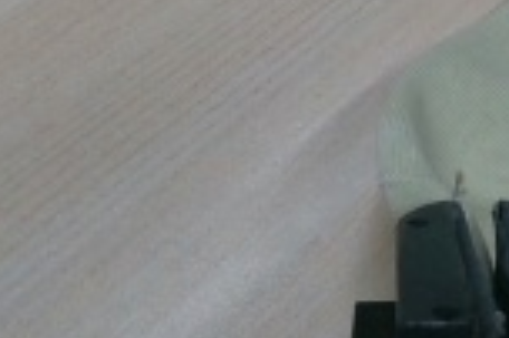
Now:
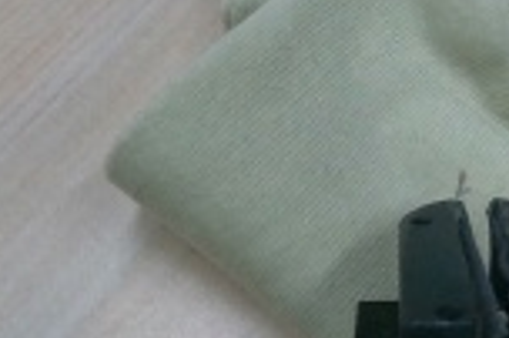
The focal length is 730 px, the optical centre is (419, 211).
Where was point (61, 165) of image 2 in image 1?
[381, 50]
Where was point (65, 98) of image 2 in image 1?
[382, 2]
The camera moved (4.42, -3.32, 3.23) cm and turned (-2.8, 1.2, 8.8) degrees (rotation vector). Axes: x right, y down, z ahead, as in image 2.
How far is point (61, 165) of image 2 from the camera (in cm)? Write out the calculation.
In image 1: (381, 50)
Lens distortion: small
Without the rotation = (381, 50) rotated by (2.8, -1.2, -8.8) degrees = (338, 21)
Shift in x = 338 - 61 = 277 px
Pixels from centre = 338 - 419 = -81 px
Depth = (focal length * move right - pixels from centre * move ahead) / shift = (730 * 4.42 - (-81) * 3.23) / 277 = (3226.6 - (-261.63)) / 277 = 3488.23 / 277 = 12.6 cm
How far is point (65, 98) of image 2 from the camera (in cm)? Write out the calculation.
In image 1: (382, 2)
Lens distortion: small
Without the rotation = (382, 2) rotated by (2.8, -1.2, -8.8) degrees = (331, -28)
Shift in x = 331 - 65 = 266 px
Pixels from centre = 331 - 419 = -88 px
Depth = (focal length * move right - pixels from centre * move ahead) / shift = (730 * 4.42 - (-88) * 3.23) / 266 = (3226.6 - (-284.24)) / 266 = 3510.84 / 266 = 13.2 cm
